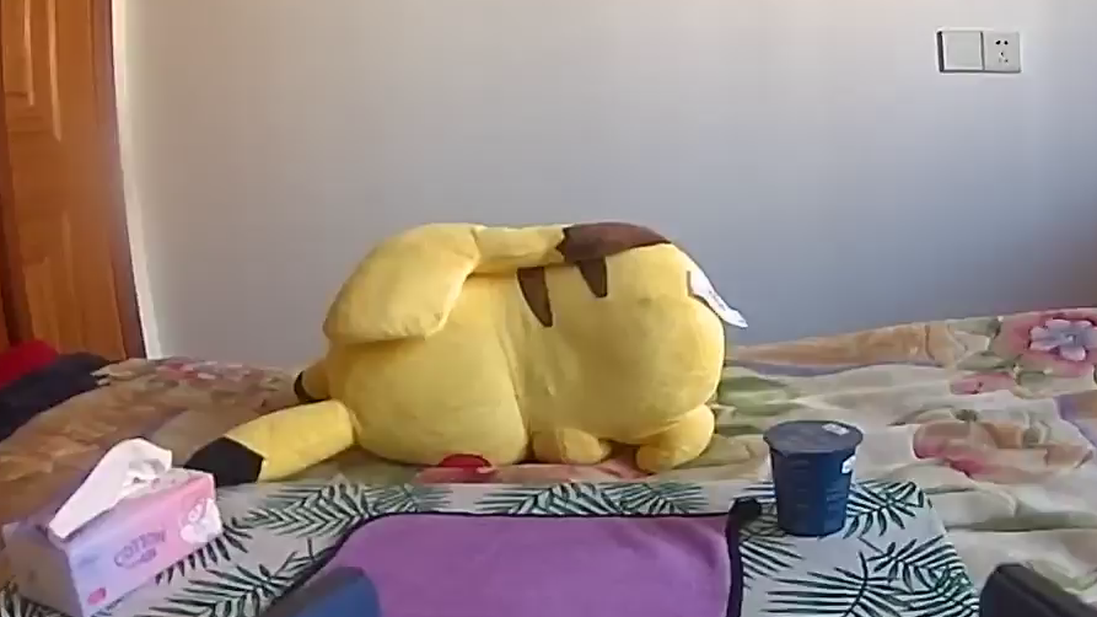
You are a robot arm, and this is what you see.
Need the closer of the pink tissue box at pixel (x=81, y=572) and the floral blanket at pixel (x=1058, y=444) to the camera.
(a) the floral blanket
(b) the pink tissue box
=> b
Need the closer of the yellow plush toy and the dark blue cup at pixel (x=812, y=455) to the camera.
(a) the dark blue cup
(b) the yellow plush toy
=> a
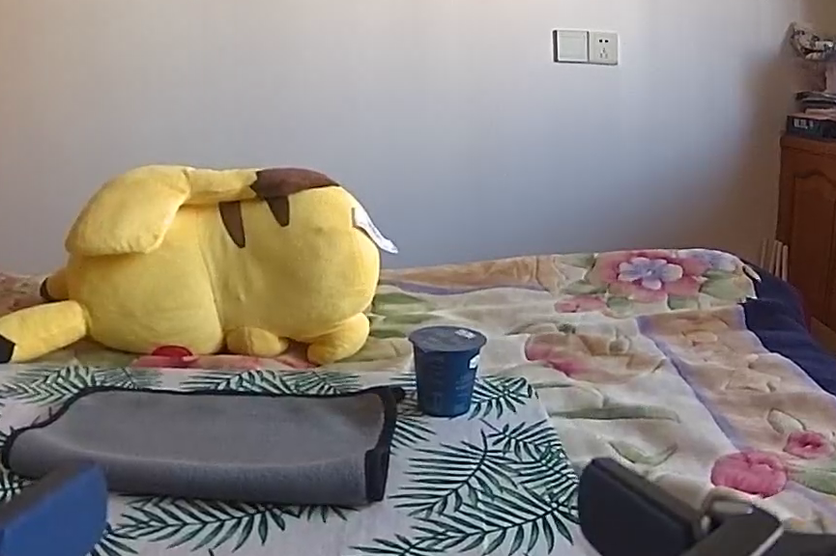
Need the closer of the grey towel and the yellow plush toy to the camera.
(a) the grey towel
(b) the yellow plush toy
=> a
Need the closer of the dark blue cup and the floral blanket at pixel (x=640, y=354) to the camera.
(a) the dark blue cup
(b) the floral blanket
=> a
